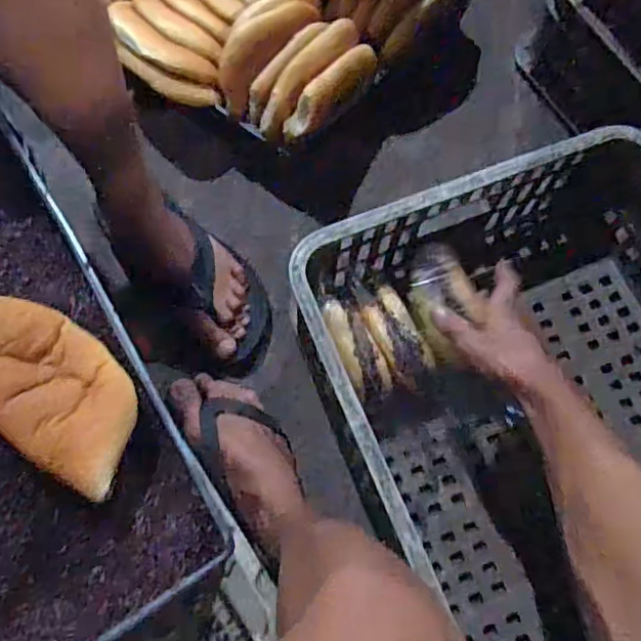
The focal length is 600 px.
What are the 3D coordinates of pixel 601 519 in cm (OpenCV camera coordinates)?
(15.9, 11.3, 35.6)

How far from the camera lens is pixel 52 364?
1.198 feet

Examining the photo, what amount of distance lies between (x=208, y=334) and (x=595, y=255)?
18.56 inches

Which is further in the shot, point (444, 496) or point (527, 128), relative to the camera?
point (527, 128)

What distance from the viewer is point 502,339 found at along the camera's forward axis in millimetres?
509

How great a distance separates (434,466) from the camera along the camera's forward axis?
0.66 metres

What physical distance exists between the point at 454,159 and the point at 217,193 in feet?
1.04

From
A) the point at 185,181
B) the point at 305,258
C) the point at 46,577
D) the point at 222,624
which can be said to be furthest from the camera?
the point at 185,181

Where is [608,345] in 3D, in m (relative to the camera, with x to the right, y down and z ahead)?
(0.334, 0.028, 0.724)

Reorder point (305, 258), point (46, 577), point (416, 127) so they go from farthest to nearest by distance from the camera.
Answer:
point (416, 127)
point (305, 258)
point (46, 577)

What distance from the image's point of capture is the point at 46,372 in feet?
1.19

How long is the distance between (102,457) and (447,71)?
0.65 meters

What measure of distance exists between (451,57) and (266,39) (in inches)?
9.57

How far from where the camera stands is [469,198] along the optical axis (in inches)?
24.97

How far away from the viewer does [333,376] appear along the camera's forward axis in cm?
54.5

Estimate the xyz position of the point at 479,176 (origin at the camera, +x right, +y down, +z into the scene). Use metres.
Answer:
(0.161, -0.146, 0.620)

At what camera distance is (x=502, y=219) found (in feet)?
2.39

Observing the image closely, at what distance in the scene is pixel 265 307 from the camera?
0.69 m

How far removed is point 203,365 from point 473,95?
50.3cm

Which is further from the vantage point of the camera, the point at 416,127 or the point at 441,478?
the point at 416,127

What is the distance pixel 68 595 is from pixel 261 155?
517mm

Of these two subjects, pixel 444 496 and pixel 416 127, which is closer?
pixel 444 496

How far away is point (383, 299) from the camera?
2.070 feet
